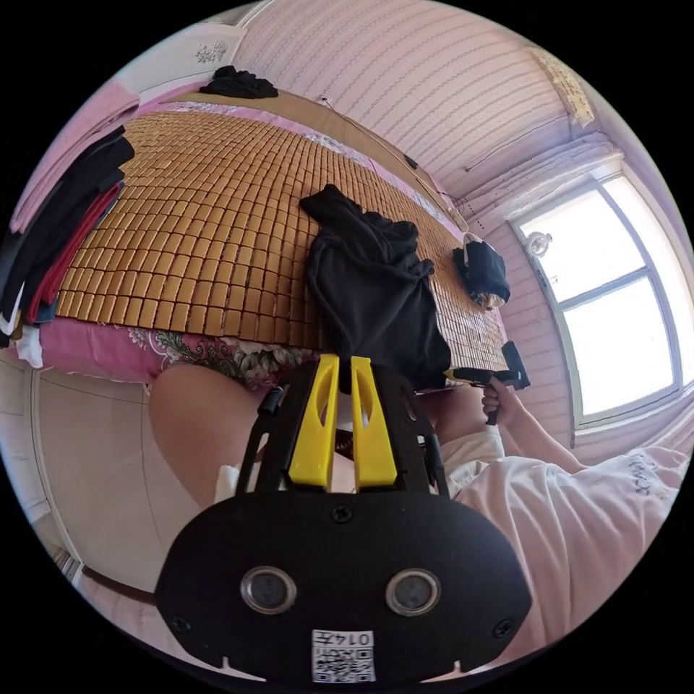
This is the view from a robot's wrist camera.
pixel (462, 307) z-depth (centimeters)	76.8
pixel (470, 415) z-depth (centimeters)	48.3
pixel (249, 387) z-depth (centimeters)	29.9
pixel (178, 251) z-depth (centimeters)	23.5
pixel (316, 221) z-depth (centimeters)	42.0
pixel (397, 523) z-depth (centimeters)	4.3
